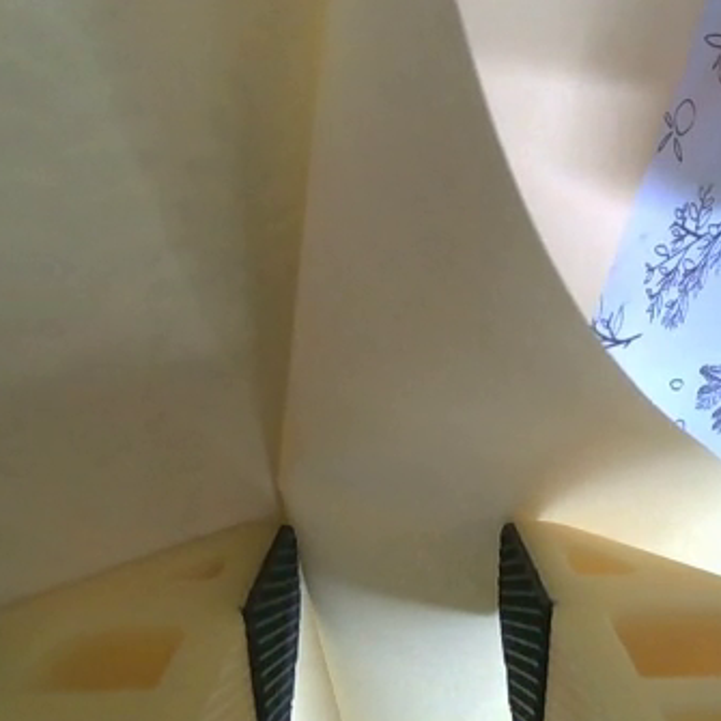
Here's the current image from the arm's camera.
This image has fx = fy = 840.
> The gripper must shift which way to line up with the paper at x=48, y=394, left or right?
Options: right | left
left
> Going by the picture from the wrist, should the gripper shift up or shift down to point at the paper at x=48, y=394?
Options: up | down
up
